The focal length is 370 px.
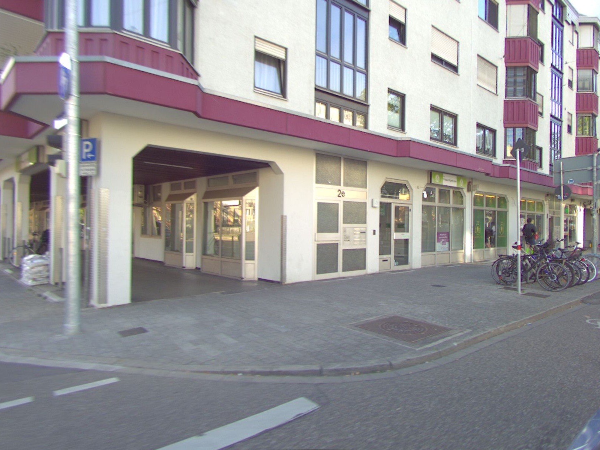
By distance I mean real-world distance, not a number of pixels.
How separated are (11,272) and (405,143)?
11.8m

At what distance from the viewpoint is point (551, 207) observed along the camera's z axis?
795 inches

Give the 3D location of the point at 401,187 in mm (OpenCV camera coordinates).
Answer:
(4207, -1512, 15333)

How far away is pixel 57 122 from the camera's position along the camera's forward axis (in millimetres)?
7772

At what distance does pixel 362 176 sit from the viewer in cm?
1098

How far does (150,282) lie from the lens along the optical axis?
924 cm

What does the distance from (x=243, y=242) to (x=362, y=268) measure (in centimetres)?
360

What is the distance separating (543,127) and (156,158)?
1991 centimetres

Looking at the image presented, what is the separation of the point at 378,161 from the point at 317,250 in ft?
11.7

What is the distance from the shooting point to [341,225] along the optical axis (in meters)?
10.4

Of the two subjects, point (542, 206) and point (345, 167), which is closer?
point (345, 167)

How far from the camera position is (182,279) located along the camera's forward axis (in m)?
9.78

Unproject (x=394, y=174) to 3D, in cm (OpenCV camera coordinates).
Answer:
(306, -158, 1190)

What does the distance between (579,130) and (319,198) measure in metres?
22.7

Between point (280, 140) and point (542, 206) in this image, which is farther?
point (542, 206)

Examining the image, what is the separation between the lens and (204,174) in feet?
38.4

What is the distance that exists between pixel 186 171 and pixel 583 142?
2502cm

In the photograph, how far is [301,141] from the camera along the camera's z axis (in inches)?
360

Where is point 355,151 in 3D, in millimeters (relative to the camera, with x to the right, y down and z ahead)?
(1548, -1968, 10312)

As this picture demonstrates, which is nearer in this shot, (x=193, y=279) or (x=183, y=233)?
(x=193, y=279)

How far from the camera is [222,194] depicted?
1083 centimetres

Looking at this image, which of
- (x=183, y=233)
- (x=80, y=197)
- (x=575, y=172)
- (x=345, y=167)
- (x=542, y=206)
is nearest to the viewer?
(x=80, y=197)

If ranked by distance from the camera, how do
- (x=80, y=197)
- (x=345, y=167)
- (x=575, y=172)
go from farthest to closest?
(x=575, y=172)
(x=345, y=167)
(x=80, y=197)
